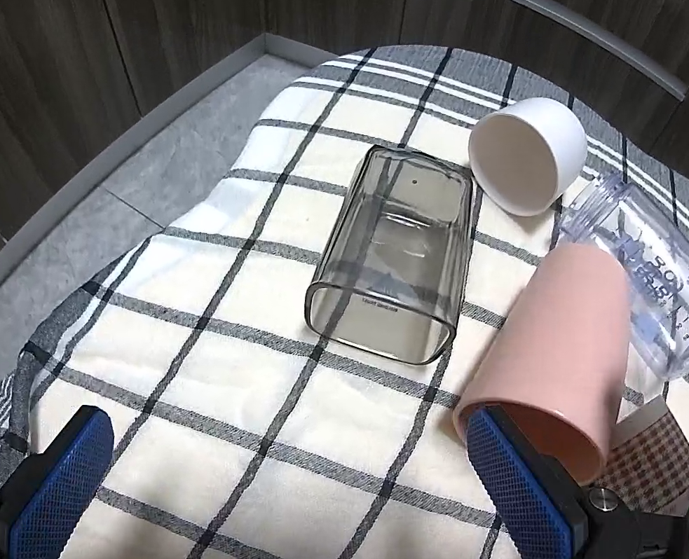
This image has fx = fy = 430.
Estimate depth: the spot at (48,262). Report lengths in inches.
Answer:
Depth: 30.0 inches.
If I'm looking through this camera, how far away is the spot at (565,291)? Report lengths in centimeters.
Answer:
18.4 centimeters or so.
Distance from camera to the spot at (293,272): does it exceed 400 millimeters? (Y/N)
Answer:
N
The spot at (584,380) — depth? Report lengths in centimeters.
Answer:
Estimated at 14.9 centimeters.
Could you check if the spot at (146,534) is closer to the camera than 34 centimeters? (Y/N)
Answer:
Y
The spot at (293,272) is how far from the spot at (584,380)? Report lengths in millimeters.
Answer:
Looks like 159 millimeters.
